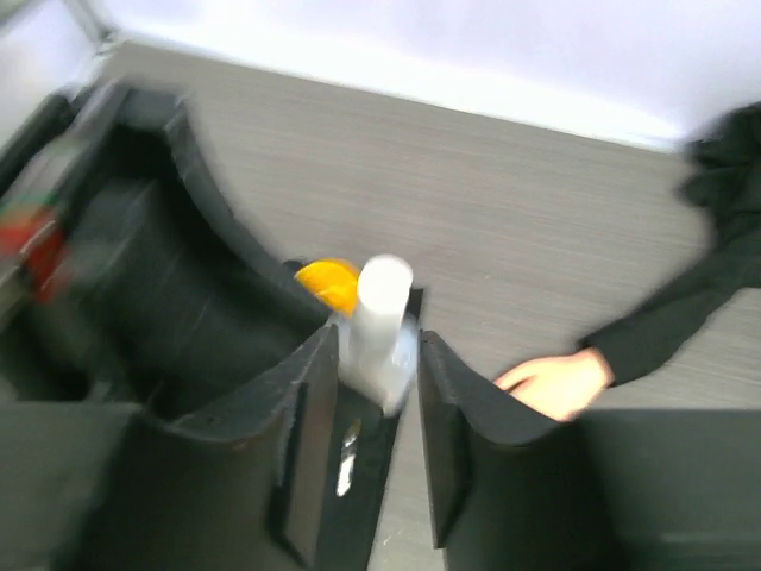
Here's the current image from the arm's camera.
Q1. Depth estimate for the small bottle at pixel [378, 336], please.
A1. 155 millimetres or so.

